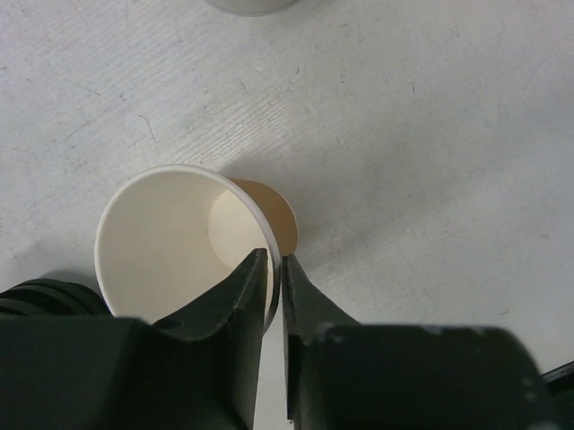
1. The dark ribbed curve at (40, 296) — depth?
~22.0cm
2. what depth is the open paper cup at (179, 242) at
~20.9cm
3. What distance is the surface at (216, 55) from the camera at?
~22.0cm
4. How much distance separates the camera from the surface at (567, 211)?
~22.5cm
